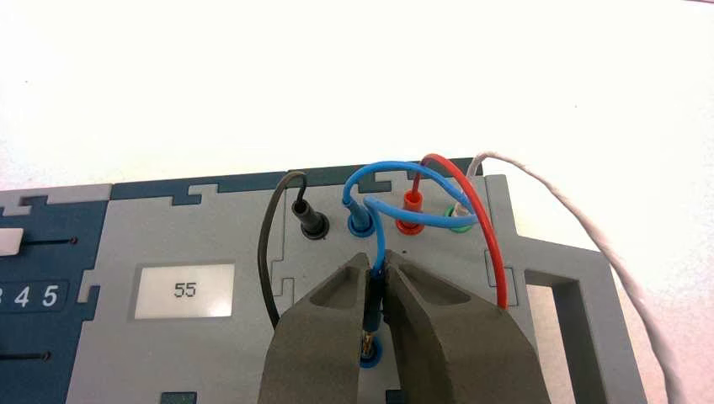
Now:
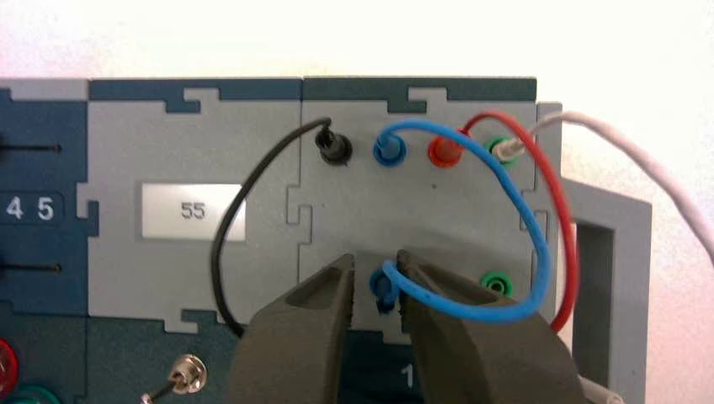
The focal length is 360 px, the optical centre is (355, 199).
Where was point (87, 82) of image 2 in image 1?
[111, 186]
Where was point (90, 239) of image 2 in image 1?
[84, 323]
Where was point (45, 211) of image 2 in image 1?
[49, 298]
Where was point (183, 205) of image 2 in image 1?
[176, 286]
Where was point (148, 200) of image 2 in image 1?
[145, 283]
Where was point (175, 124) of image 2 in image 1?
[178, 215]
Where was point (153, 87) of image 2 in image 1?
[164, 187]
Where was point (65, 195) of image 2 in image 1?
[71, 282]
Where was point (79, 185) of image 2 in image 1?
[86, 272]
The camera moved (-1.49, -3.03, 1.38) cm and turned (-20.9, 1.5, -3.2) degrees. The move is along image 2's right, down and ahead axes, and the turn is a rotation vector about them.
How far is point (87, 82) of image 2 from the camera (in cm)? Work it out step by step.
In image 1: (111, 186)
Lens distortion: small
Corrected for the turn = (111, 186) rotated by (20.9, -1.5, 3.2) degrees = (78, 29)
Shift in y = 29 - 82 = -53 px
Pixels from centre = 29 - 199 = -170 px
Depth = (focal length * move down - pixels from centre * move ahead) / shift = (360 * (-3.03) - (-170) * 1.38) / (-53) = (-1090.8 - (-234.6)) / (-53) = -856.2 / (-53) = 16.2 cm
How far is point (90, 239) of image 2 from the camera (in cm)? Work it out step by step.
In image 1: (84, 323)
Lens distortion: small
Corrected for the turn = (84, 323) rotated by (20.9, -1.5, 3.2) degrees = (80, 173)
Shift in y = 173 - 239 = -66 px
Pixels from centre = 173 - 199 = -26 px
Depth = (focal length * move down - pixels from centre * move ahead) / shift = (360 * (-3.03) - (-26) * 1.38) / (-66) = (-1090.8 - (-35.88)) / (-66) = -1054.92 / (-66) = 16.0 cm
